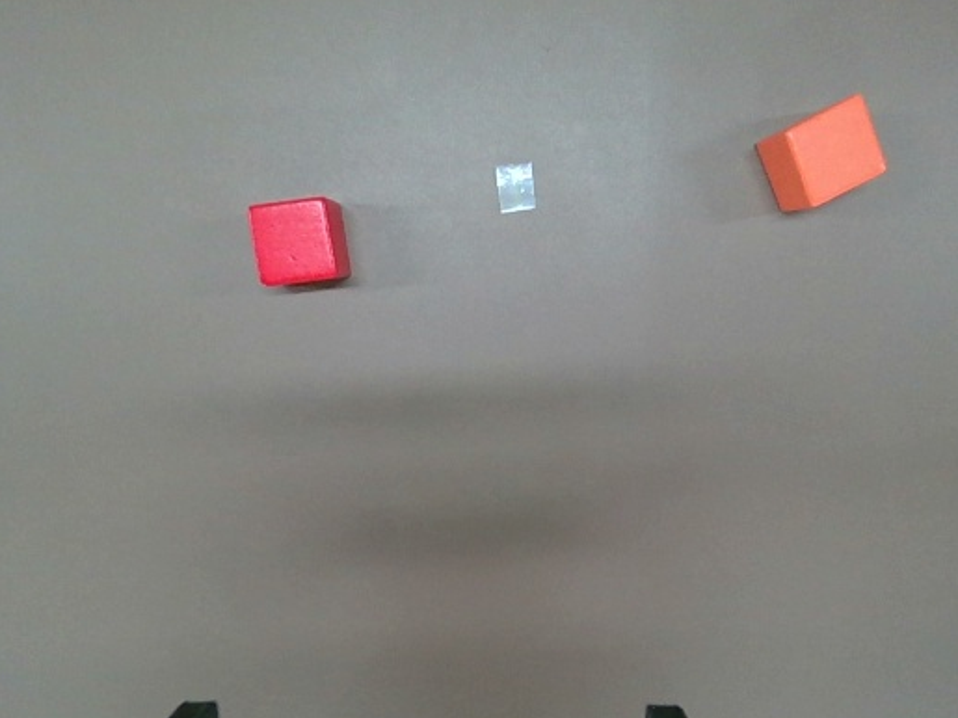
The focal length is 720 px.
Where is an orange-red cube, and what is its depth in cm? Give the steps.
Location: (821, 153)
Opposite edges: (804, 118), (840, 195)
Apparent size = √((840 − 804)² + (195 − 118)²) = 85 px
True size ≈ 5.2 cm
Depth = focal length × true size ÷ apparent size = 720 × 5.2 ÷ 85 = 44.0 cm
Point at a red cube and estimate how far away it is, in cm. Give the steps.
Location: (298, 242)
Opposite edges: (254, 248), (346, 237)
Apparent size = √((346 − 254)² + (248 − 237)²) = 93 px
True size ≈ 5.8 cm
Depth = focal length × true size ÷ apparent size = 720 × 5.8 ÷ 93 = 44.9 cm
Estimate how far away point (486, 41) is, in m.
0.46
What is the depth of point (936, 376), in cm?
51.5
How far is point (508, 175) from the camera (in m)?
0.48
